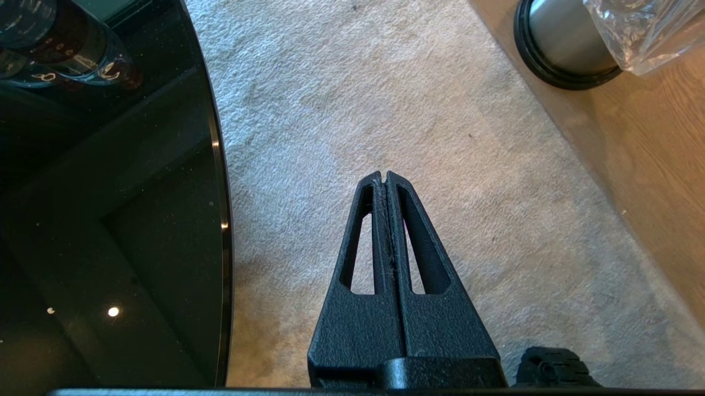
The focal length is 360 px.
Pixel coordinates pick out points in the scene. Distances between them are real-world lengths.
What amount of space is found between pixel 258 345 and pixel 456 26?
2.264 ft

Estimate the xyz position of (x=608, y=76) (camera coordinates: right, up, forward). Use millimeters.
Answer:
(467, 239, 650)

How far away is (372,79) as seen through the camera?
2.173ft

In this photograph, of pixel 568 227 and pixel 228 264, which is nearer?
pixel 228 264

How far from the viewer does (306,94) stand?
65.9 cm

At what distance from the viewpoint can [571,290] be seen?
651mm

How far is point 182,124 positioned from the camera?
207mm

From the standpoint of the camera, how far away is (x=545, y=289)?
65.1cm

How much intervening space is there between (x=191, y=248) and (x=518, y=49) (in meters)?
0.694

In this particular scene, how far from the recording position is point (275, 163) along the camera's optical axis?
2.143ft

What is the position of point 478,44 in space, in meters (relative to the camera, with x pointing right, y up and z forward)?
(0.235, 0.303, 0.668)

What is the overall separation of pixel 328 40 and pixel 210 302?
586 millimetres

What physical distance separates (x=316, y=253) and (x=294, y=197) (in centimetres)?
11.0

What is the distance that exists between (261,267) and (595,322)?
2.010 ft

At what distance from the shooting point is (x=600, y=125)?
667mm

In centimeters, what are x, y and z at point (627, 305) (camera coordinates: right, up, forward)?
(50.2, -18.2, 65.1)

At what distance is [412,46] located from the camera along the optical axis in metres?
0.666

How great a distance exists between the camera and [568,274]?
0.652m

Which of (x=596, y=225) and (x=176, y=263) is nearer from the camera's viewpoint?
(x=176, y=263)

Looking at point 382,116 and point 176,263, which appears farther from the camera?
point 382,116

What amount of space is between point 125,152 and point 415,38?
0.592 metres
